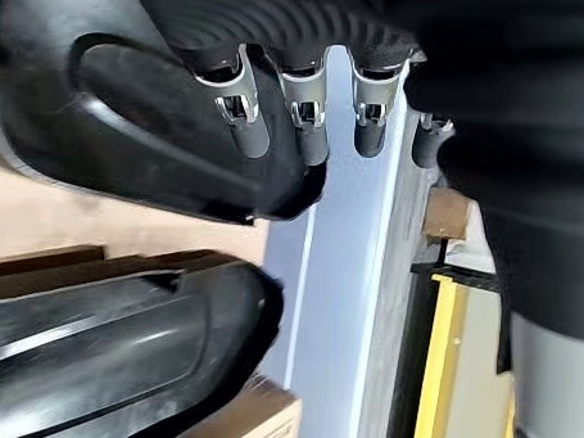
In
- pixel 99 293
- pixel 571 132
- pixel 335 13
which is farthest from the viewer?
pixel 99 293

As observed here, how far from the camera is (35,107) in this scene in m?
0.24

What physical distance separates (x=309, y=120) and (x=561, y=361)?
14.0cm

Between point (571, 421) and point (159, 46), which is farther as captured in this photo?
point (159, 46)

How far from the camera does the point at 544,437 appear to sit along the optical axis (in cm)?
6.3

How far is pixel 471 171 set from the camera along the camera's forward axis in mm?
60

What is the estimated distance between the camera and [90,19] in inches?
10.00

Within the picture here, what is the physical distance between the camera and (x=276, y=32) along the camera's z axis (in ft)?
0.30

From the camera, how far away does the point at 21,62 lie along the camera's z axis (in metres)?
0.23

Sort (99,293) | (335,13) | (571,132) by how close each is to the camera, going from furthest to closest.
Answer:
1. (99,293)
2. (335,13)
3. (571,132)

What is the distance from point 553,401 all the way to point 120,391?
30.8cm

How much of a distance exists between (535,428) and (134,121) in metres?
0.29

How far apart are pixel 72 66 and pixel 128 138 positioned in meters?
0.05

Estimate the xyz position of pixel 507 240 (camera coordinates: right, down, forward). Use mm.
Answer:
(33, 3, 59)

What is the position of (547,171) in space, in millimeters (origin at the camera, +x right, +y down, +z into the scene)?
(33, -6, 50)

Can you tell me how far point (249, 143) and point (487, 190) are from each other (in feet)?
0.44

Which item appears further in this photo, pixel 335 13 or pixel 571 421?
pixel 335 13

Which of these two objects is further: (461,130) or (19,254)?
(19,254)

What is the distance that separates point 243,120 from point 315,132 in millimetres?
38

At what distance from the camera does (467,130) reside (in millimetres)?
60

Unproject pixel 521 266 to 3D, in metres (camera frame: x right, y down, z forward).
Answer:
(0.035, 0.007, 0.059)

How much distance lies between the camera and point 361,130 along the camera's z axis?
0.18 meters

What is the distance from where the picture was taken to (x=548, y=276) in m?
0.06
